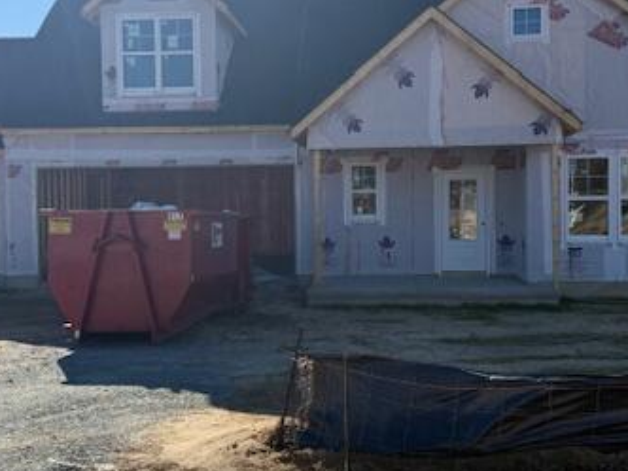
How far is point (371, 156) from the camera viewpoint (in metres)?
17.8

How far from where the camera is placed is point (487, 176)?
17.7 m

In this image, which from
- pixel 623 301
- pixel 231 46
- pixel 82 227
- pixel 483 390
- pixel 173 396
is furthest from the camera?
pixel 231 46

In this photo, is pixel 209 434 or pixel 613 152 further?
pixel 613 152

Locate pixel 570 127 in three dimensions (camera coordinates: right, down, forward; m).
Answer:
(4.69, -1.98, 15.84)

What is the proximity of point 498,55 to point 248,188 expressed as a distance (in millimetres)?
6135

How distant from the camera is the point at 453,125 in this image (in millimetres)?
15740

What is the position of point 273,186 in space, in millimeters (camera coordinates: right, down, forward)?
(-884, -1074, 18832)

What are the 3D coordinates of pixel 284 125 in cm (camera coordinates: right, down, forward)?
(-61, -229, 1800)

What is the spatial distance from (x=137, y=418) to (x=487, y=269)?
1121 centimetres

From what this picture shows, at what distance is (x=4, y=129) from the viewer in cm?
1841

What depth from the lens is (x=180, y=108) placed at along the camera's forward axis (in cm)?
1887

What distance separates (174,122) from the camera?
18.5 meters

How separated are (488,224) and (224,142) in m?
5.77

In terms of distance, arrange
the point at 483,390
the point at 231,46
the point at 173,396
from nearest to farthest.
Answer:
the point at 483,390
the point at 173,396
the point at 231,46

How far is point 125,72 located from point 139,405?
11.9 metres

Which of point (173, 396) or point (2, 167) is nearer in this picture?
point (173, 396)

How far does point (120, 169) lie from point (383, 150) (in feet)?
19.2

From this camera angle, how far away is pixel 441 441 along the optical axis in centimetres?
609

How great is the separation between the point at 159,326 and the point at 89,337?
1342 mm

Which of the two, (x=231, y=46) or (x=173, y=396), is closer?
(x=173, y=396)

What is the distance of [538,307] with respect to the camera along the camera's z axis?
15.5m

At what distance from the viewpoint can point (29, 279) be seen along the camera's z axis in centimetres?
1893
